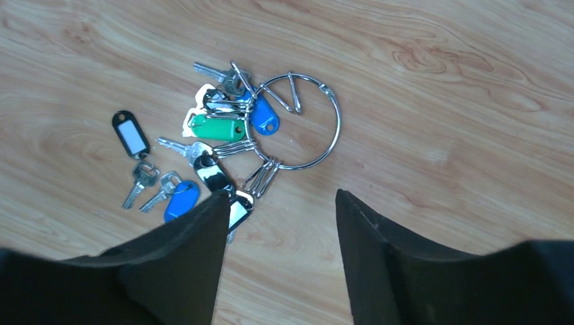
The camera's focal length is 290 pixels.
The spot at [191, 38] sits 0.26 meters from the camera.
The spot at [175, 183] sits 0.27 meters from the camera.
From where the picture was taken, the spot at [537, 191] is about 0.25 meters away.
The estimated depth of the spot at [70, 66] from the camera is 0.27 meters.
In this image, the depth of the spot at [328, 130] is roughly 0.26 meters.
